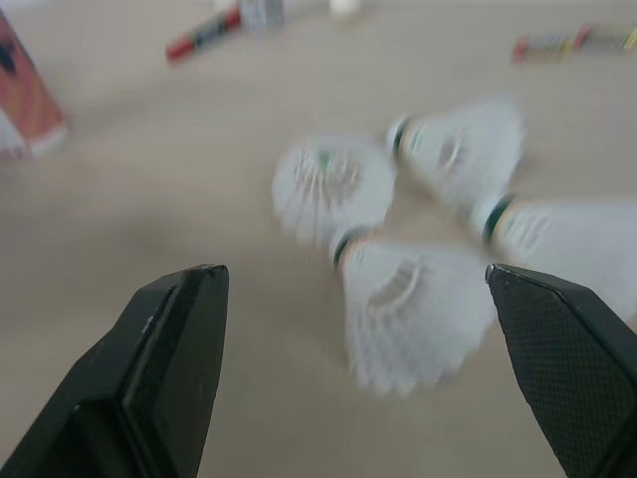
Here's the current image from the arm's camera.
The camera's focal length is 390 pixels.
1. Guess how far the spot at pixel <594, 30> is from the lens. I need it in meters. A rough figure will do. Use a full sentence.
The spot at pixel <594, 30> has a depth from the camera of 0.36 m.
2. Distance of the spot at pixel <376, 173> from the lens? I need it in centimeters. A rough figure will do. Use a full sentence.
Seen from the camera, the spot at pixel <376, 173> lies at a depth of 20 cm.
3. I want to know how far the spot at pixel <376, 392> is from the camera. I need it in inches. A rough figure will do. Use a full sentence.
Along the camera's viewing axis, the spot at pixel <376, 392> is 6 in out.
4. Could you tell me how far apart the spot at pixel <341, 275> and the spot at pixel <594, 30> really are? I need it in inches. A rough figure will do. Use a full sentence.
The distance of the spot at pixel <341, 275> from the spot at pixel <594, 30> is about 14 in.
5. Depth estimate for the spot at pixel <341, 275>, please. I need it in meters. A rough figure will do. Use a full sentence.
The z-distance from the camera to the spot at pixel <341, 275> is 0.19 m.
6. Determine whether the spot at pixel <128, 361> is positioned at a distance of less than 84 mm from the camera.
yes
